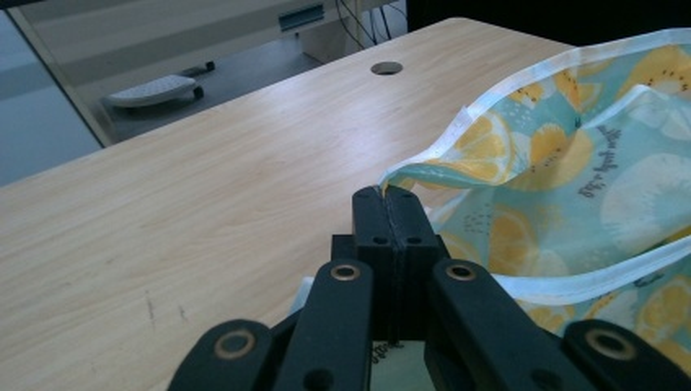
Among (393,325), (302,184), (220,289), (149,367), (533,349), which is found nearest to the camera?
(533,349)

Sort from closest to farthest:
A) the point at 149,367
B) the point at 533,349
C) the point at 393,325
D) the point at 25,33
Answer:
the point at 533,349
the point at 393,325
the point at 149,367
the point at 25,33

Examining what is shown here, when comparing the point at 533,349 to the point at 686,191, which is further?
the point at 686,191

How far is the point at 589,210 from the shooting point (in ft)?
0.502

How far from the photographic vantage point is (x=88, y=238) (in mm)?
337

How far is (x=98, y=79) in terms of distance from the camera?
1.193m

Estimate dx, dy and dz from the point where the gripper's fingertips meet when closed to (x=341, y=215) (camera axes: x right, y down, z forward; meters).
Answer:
(-0.014, 0.011, 0.212)

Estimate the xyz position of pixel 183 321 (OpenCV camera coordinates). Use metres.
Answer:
(-0.121, 0.094, 0.263)

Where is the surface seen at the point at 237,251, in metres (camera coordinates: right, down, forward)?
(-0.094, 0.049, 0.307)

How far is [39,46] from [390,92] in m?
1.177

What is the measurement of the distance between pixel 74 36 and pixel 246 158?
1.102 m

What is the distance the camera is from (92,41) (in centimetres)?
112.6

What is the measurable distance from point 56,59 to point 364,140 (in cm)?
121.2

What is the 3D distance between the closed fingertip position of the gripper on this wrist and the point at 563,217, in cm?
9.7

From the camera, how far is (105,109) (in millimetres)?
1705

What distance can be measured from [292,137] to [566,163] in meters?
0.320

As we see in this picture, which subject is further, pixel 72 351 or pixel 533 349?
pixel 72 351

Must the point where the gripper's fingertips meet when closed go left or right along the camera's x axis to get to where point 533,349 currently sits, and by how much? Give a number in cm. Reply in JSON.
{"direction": "right", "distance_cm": 1.8}

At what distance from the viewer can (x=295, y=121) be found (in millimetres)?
456

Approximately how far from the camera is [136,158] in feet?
1.409

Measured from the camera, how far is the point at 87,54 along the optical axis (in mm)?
1137

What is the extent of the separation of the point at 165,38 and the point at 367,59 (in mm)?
1001

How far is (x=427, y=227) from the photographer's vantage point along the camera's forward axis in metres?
0.089

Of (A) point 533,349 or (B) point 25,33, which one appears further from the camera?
(B) point 25,33

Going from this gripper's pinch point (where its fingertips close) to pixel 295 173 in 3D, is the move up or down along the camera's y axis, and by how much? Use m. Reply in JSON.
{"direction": "up", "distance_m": 0.031}

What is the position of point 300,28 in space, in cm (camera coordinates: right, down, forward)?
(-19.1, -70.8, 149.0)

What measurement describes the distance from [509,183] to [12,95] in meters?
1.434
